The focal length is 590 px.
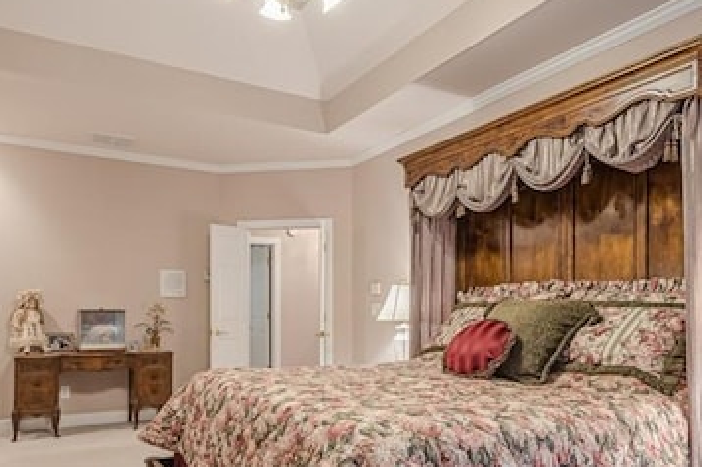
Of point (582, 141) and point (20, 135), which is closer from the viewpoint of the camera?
point (582, 141)

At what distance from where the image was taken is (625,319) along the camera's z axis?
111 inches

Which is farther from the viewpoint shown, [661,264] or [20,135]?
[20,135]

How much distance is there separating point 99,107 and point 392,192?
256 centimetres

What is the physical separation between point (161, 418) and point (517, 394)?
1.88 metres

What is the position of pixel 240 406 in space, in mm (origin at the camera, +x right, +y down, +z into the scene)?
(-449, 711, 2366)

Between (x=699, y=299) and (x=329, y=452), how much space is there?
1729 millimetres

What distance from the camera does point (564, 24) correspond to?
3.43 metres

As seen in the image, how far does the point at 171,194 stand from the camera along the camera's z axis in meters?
6.54

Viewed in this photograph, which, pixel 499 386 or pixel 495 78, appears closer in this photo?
pixel 499 386

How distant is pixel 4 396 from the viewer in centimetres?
559

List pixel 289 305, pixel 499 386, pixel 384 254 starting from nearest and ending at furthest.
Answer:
1. pixel 499 386
2. pixel 384 254
3. pixel 289 305

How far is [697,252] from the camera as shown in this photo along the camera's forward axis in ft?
7.97

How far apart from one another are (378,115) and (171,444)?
3.11 meters

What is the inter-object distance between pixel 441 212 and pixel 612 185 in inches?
47.6

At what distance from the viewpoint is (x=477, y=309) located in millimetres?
3844

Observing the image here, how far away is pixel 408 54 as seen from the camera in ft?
14.4

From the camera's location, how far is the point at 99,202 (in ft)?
20.4

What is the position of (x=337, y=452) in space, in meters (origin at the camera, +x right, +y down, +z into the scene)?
(-0.04, 0.62, 1.62)

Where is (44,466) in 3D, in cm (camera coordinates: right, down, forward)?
(-224, 171, 427)

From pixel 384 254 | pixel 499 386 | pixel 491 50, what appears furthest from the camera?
pixel 384 254

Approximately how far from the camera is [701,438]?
228 centimetres

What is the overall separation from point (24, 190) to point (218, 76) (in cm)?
237
